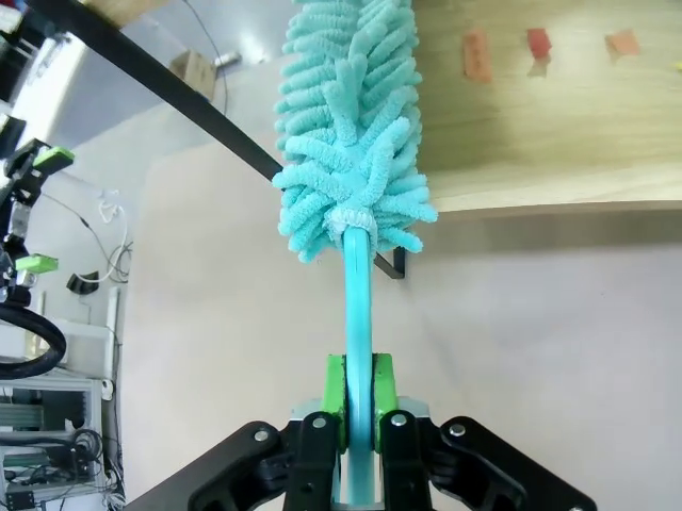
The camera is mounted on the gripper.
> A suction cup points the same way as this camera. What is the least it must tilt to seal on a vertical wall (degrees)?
65°
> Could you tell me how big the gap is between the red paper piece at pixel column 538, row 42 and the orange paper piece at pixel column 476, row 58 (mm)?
28 mm
